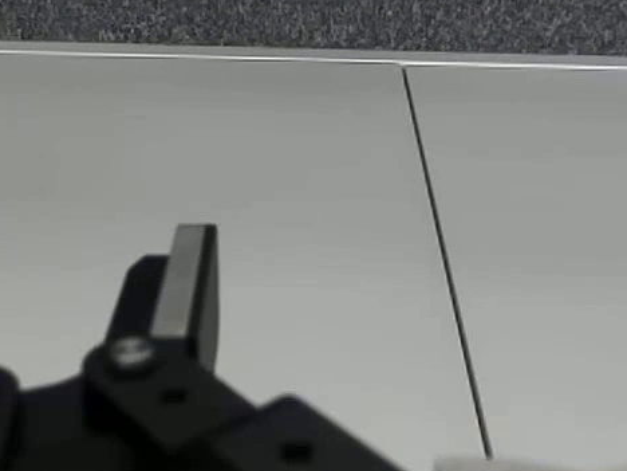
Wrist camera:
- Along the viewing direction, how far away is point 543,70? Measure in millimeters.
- I'd say 1347mm.
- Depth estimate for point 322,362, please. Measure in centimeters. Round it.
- 79cm.
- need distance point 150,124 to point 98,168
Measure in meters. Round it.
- They're about 0.13m apart.
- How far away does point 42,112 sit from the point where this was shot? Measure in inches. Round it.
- Maybe 46in.
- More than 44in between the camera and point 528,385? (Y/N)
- N
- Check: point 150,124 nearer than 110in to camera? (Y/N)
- Y
